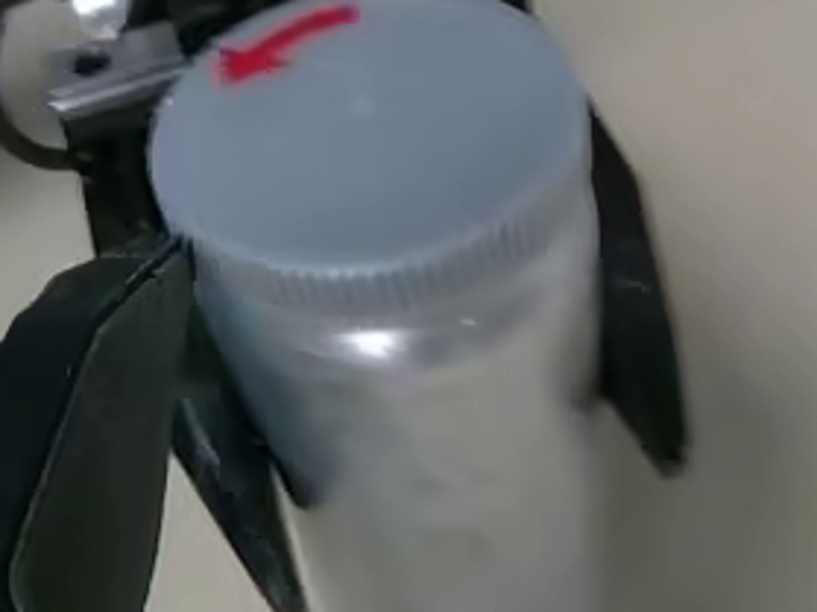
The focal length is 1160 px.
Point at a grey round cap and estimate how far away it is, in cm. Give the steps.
Location: (373, 150)
Edge pixels: (153, 149), (587, 149)
Apparent size = 587 − 153 = 434 px
Real size ≈ 5.0 cm
Depth = focal length × real size / apparent size = 1160 × 5.0 / 434 = 13.4 cm
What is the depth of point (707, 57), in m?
0.389
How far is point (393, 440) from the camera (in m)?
0.142
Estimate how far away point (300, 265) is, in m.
0.119
